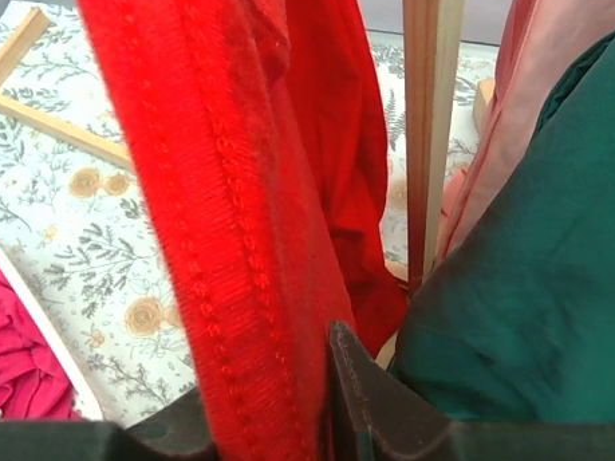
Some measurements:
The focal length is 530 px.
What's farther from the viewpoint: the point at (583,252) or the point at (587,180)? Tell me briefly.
Probably the point at (583,252).
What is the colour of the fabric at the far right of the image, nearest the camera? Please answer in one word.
Green
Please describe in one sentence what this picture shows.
A red piece of fabric with visible stitching is seen close to a dark gripper, with other fabrics and wooden bars around it above a floral-patterned surface.
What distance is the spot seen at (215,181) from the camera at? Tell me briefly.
Approximately 6.8 centimeters.
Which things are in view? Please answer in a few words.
Coloured fabrics, wooden bars, floral-patterned surface, dark gripper
